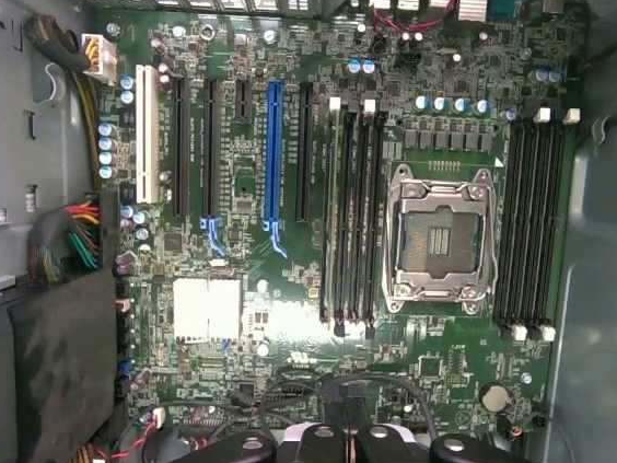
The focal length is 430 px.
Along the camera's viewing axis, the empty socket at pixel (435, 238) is 29.8 centimetres out.
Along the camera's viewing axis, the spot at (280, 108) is 28.2 centimetres out.
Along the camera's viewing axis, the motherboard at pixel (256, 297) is 30.4 centimetres out.
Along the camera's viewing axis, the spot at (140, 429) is 31.1 centimetres out.
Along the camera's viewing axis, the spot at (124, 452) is 30.5 centimetres out.
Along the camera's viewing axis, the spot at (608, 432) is 25.0 centimetres out.
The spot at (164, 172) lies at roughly 28.7 centimetres from the camera.
